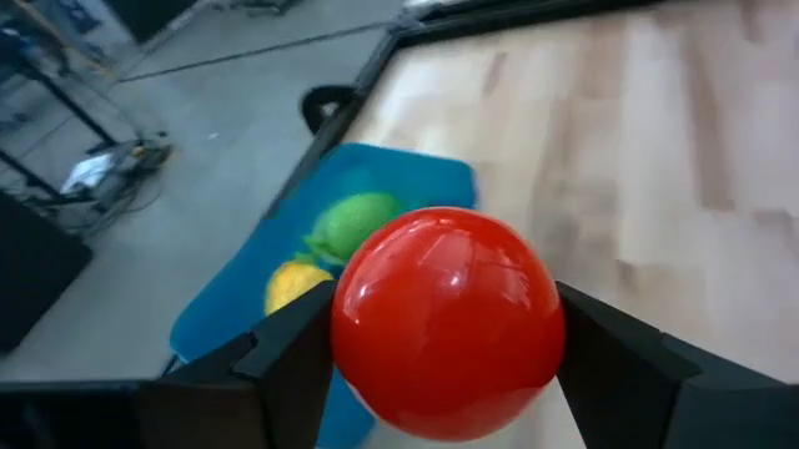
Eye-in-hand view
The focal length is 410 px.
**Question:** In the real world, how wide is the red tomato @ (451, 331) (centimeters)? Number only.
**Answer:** 4.7

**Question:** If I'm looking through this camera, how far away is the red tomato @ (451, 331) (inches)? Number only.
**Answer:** 3.0

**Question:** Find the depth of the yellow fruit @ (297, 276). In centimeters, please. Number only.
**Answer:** 27.0

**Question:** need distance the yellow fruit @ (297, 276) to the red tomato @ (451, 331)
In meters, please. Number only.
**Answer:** 0.210

